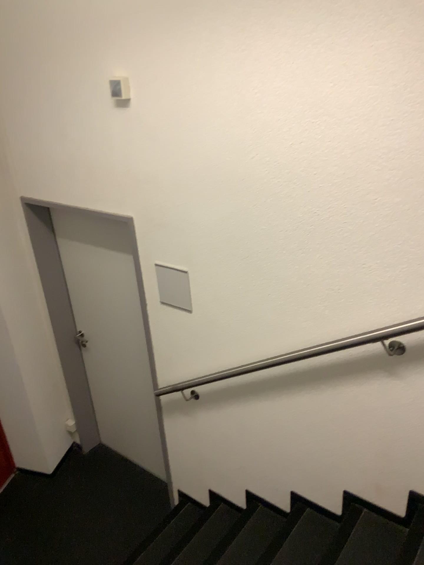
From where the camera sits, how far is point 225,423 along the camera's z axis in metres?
2.45

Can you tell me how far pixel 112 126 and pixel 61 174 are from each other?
0.54 metres

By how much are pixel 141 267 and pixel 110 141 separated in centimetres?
63

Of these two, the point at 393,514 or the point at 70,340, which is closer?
the point at 393,514

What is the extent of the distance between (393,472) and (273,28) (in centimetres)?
172

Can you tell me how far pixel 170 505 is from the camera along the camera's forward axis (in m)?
3.04

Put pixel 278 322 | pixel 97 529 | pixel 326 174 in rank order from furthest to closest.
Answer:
pixel 97 529
pixel 278 322
pixel 326 174

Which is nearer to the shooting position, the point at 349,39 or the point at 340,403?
the point at 349,39

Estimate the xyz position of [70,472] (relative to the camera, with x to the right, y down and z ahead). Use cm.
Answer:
(-103, 144, 344)

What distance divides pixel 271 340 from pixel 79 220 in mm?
1463

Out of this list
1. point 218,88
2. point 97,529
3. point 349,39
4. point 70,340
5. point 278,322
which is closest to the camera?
point 349,39

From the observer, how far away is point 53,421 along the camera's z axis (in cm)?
341

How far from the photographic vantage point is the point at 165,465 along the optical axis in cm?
295

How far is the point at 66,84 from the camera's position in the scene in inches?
87.7

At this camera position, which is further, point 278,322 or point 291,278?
point 278,322

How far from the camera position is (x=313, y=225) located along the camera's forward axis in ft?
5.57

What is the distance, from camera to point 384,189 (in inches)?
58.5

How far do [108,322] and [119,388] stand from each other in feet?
1.75

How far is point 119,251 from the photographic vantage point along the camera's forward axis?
8.82ft

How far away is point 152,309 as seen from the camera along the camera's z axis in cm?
244

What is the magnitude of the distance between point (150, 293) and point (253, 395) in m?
0.72

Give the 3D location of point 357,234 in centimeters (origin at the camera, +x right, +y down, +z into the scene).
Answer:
(50, -15, 160)

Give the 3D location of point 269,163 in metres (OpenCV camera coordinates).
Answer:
(0.21, -0.41, 1.72)
